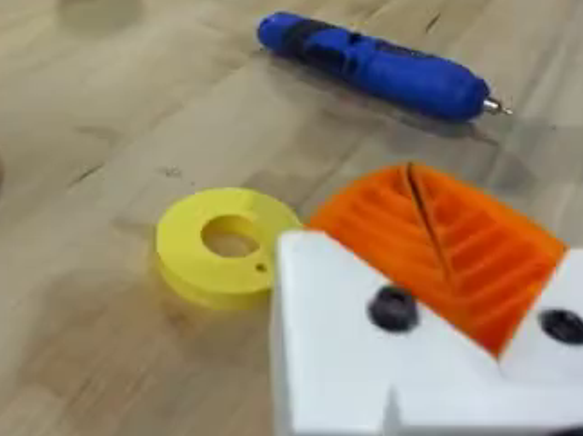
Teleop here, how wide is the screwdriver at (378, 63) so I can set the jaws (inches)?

Approximately 2 in

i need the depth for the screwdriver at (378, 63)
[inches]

Approximately 21 in

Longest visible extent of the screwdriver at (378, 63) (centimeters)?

Approximately 22 cm

